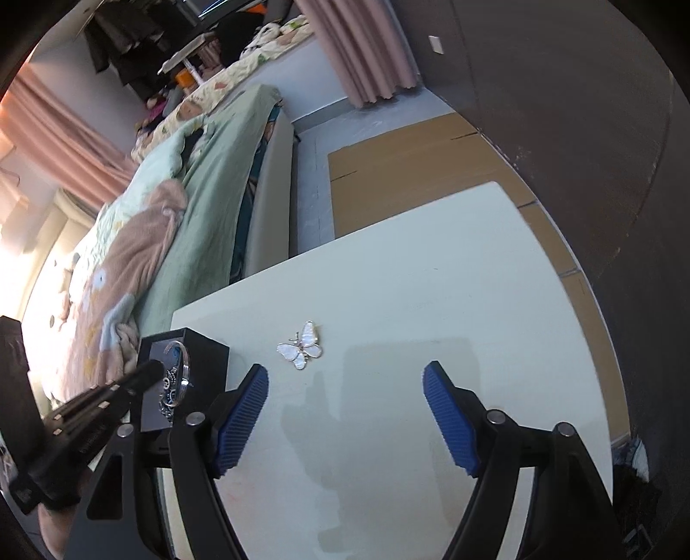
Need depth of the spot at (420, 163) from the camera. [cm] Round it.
About 91 centimetres.
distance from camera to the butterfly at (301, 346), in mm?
I'd estimate 224 millimetres.
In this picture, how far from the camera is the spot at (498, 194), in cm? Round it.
Somewhere near 20 centimetres.
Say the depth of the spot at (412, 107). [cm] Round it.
Looks like 113 centimetres.
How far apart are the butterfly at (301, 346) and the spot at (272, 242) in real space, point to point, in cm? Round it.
~56 centimetres
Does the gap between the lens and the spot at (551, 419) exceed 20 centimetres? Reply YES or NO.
NO
